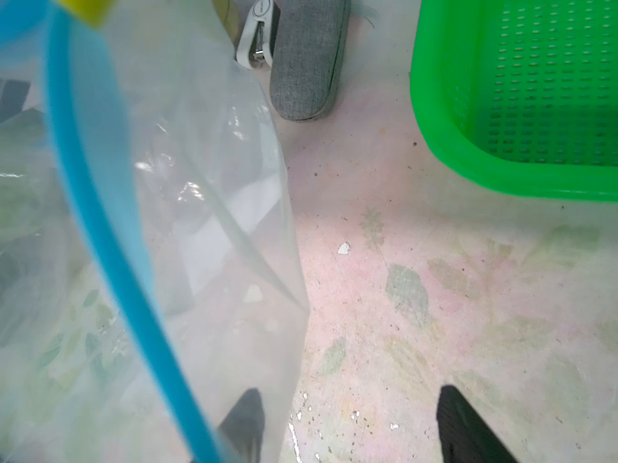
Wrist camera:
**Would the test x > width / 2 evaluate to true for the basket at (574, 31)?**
Yes

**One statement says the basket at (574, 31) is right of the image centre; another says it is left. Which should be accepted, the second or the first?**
The first

